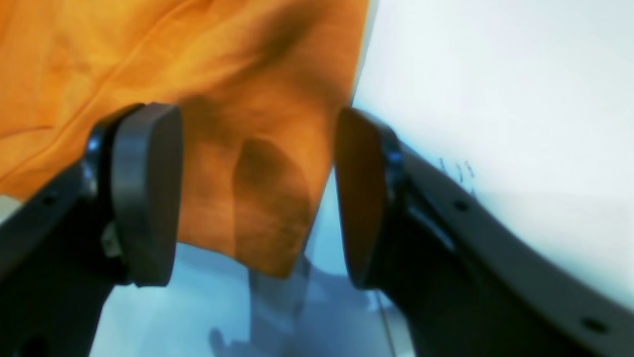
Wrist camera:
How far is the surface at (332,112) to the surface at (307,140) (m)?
0.013

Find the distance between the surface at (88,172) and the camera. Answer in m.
0.077

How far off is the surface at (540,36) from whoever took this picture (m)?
0.125

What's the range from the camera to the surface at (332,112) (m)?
0.136

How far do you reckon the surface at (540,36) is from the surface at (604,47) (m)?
0.015

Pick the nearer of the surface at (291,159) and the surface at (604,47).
surface at (604,47)

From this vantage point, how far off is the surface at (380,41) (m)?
0.136

